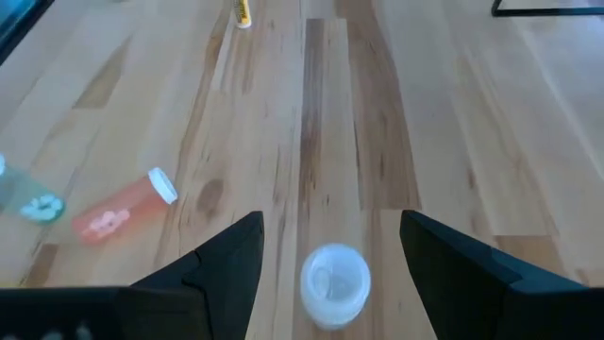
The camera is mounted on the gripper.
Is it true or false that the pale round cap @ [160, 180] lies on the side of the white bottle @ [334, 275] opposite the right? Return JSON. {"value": "true"}
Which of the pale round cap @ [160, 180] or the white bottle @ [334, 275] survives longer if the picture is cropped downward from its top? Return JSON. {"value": "the white bottle"}
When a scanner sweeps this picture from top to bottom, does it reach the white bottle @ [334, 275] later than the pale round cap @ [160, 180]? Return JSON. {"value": "yes"}
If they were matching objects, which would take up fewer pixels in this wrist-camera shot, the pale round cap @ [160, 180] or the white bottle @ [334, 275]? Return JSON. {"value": "the pale round cap"}
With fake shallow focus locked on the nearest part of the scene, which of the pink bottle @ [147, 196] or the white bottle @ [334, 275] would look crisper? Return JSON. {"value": "the white bottle"}
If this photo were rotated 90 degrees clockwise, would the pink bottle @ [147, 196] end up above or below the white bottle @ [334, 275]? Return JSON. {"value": "above"}
